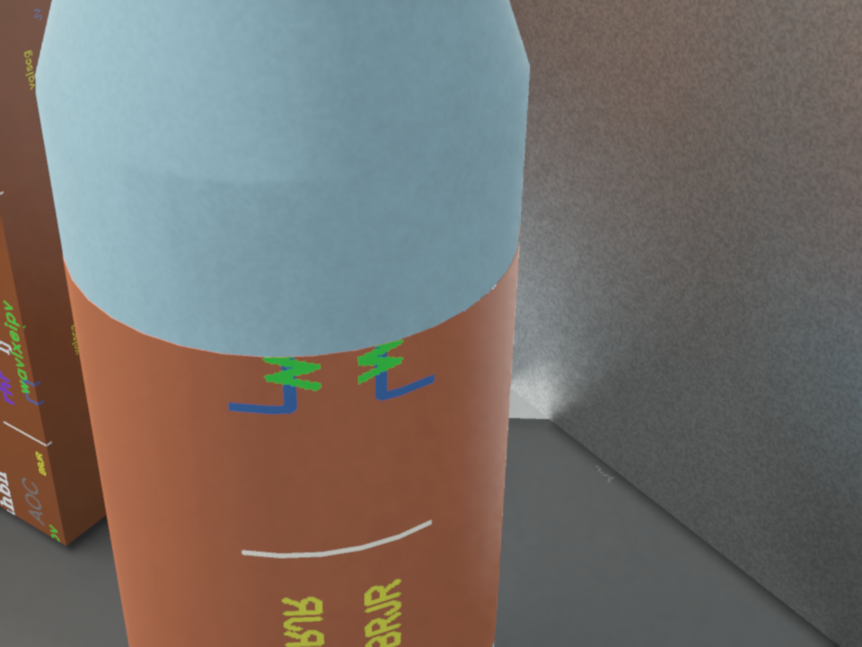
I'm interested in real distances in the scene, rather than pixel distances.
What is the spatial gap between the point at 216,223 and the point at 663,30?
0.13 m

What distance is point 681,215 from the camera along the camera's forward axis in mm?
261

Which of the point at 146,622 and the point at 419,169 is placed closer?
the point at 419,169

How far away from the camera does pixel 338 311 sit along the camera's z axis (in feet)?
0.49

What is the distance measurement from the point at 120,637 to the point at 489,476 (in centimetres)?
11.6

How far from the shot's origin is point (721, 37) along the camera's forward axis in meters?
0.24

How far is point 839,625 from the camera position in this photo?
0.869ft

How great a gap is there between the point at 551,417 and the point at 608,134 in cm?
8.0

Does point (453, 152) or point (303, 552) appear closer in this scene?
point (453, 152)

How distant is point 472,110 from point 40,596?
0.570ft

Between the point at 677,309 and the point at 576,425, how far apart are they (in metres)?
0.05

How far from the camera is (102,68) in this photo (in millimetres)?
143

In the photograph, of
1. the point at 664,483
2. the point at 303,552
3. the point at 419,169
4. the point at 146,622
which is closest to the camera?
the point at 419,169

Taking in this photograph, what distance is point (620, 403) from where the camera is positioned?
0.980 ft

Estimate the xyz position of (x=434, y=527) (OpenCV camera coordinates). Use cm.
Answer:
(0.0, 2.7, 17.8)

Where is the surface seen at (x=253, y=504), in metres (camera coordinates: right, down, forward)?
(-0.022, 0.023, 0.167)

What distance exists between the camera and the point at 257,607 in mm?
178

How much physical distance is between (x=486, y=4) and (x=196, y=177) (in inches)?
1.50

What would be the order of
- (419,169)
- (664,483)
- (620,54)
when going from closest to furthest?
(419,169), (620,54), (664,483)

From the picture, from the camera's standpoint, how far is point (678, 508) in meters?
0.29

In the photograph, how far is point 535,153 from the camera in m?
0.29

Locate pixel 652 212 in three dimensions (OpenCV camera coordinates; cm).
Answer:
(4.4, -2.2, 26.8)
